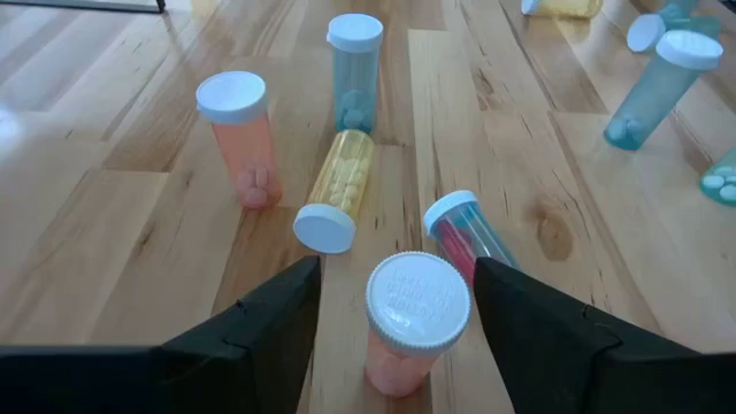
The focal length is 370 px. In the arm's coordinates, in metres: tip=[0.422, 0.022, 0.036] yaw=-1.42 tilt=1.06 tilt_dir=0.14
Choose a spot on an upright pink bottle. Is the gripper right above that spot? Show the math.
Upright pink bottle: pixel (414, 327)
Going straight down, the gripper lands at: (404, 274)
Error right in the image ≈ 0.000 m
Error up in the image ≈ -0.021 m
Image right, in the arm's axes = (cos(yaw), sin(yaw)) = (cos(-1.42), sin(-1.42)) = (0.150, -0.989)
Image up, in the arm's axes = (-sin(yaw), cos(yaw)) = (0.989, 0.150)
Move = error right × image right + error up × image up = 0.000 × (0.150, -0.989) + (-0.021) × (0.989, 0.150) = (-0.021, -0.003) m
New position = tip + move = (0.422, 0.022) + (-0.021, -0.003) = (0.401, 0.019) m
Distance to move = √((-0.021)² + (-0.003)²) = 0.021 m
Lined up (within 0.02 m)? 0.021 ≥ 0.02, so no
